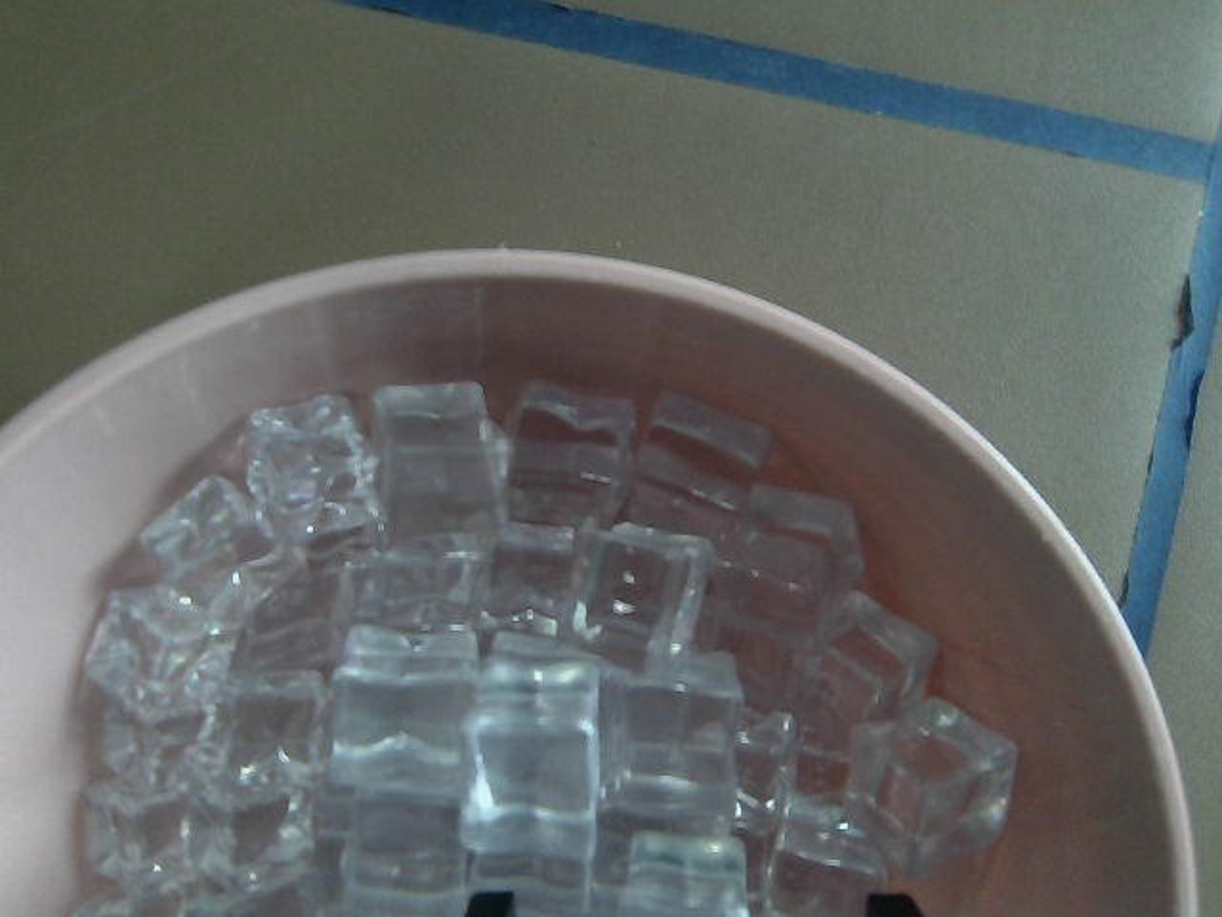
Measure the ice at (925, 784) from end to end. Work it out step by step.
Actual span ≈ 3.3 cm
Opposite edges: (854, 821), (1011, 742)
Span in pixels = √((1011 - 854)² + (821 - 742)²) = 176 px
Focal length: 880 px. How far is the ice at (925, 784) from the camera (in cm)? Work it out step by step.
Depth = focal length · actual span / span in pixels = 880 · 3.3 / 176 = 16.5 cm
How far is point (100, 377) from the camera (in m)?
0.12
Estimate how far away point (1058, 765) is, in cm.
14.9
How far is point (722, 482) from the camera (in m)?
0.17
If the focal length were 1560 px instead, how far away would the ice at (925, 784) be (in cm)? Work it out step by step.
Depth = focal length · actual span / span in pixels = 1560 · 3.3 / 176 = 29.2 cm
